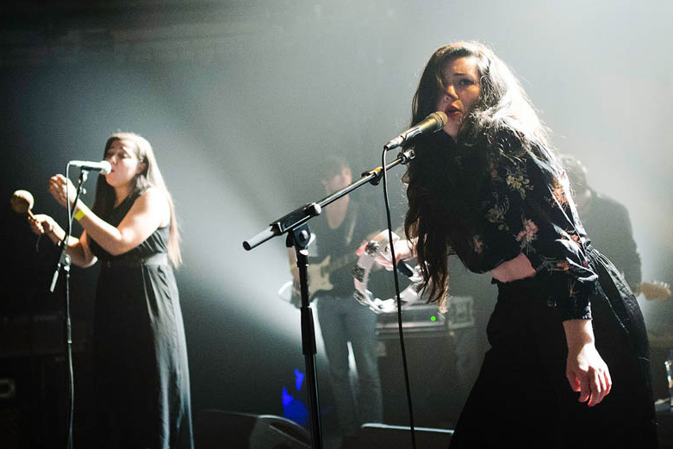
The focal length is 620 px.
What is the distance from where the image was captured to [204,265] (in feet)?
12.8

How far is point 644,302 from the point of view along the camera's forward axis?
3.18 meters

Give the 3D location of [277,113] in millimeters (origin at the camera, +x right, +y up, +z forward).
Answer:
(-370, 701, 3898)

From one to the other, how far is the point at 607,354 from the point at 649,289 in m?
1.90

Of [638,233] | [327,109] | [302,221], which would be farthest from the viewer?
[327,109]

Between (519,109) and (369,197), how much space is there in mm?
1998

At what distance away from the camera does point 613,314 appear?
1497 millimetres

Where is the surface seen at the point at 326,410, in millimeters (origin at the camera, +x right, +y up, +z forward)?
(-62, -1123, 3716)

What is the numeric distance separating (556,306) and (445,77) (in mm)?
786

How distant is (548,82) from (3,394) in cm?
345

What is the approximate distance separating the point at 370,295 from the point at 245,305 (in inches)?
47.1

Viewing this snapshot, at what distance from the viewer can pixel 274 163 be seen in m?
3.96

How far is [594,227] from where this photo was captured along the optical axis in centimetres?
326

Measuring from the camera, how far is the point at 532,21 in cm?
337

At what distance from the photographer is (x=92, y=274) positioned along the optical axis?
359 centimetres

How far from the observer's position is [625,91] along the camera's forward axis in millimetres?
3202

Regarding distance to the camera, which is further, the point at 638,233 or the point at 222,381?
the point at 222,381

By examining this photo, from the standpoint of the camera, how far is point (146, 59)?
396cm

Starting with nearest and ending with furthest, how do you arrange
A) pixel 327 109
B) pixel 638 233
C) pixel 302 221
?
1. pixel 302 221
2. pixel 638 233
3. pixel 327 109

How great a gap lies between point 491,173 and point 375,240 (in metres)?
0.65

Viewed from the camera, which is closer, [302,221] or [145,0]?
[302,221]

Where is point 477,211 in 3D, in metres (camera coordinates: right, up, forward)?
(0.36, 0.03, 1.58)
